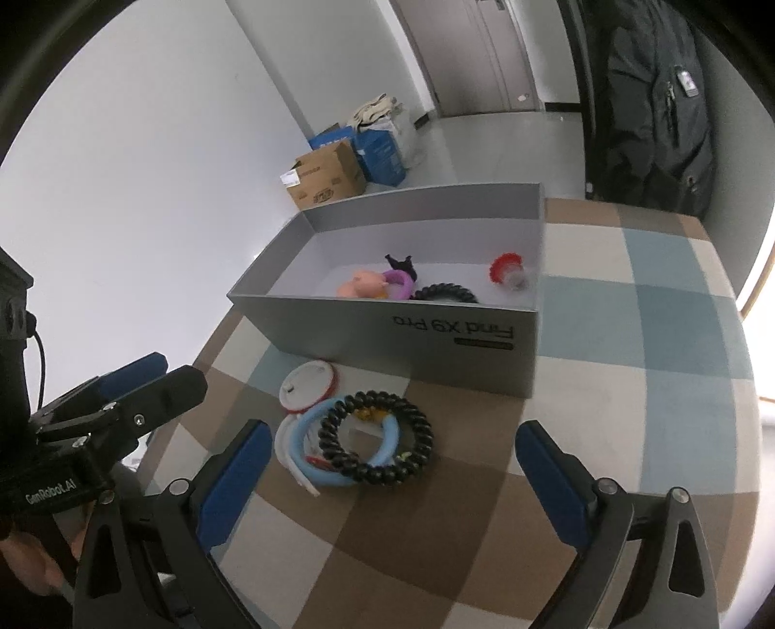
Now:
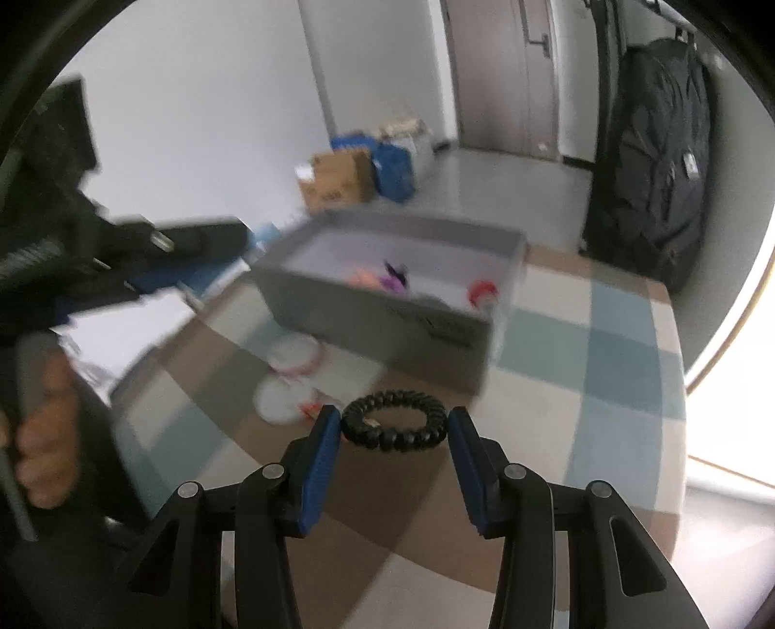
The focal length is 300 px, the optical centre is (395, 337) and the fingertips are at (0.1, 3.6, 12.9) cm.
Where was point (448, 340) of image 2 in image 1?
[484, 341]
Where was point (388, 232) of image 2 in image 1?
[385, 221]
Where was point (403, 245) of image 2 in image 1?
[405, 231]
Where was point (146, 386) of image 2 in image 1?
[164, 443]
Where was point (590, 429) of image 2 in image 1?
[660, 412]
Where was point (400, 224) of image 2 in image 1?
[396, 205]
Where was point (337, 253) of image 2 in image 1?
[331, 258]
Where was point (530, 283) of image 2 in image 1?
[555, 244]
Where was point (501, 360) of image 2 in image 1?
[543, 346]
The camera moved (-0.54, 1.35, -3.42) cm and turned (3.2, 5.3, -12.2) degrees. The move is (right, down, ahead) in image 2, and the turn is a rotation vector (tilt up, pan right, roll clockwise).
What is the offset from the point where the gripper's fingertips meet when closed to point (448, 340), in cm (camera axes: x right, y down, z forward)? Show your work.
Match in image 1: (484, 341)
Lens distortion: small
Without the rotation = (484, 341) rotated by (-3.2, -5.3, 12.2) degrees = (450, 373)
Shift in y = 373 - 340 = 33 px
Pixels from centre = 373 - 337 = 36 px
Depth = (focal length * move down - pixels from centre * move ahead) / shift = (300 * 1.35 - 36 * (-3.42)) / 33 = (405 - (-123.12)) / 33 = 528.12 / 33 = 16.0 cm
Right of the camera = (x - centre x) * depth / focal length = (448 - 395) * 16.0 / 300 = 2.8 cm
Down from the camera = (y - centre y) * depth / focal length = (340 - 337) * 16.0 / 300 = 0.2 cm
Offset = (right, down, depth) - fingertips = (2.8, 0.2, 16.0) - (0.1, 3.6, 12.9) = (2.7, -3.4, 3.1) cm
Between the fingers? no
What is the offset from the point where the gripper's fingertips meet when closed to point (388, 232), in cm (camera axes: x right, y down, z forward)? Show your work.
Match in image 1: (385, 221)
Lens distortion: too large to triangulate
Depth: about 24.2 cm
Right of the camera: about -0.6 cm
Down from the camera: about -8.8 cm
Offset = (right, down, depth) - fingertips = (-0.6, -8.8, 24.2) - (0.1, 3.6, 12.9) = (-0.7, -12.4, 11.3) cm
Between the fingers? no
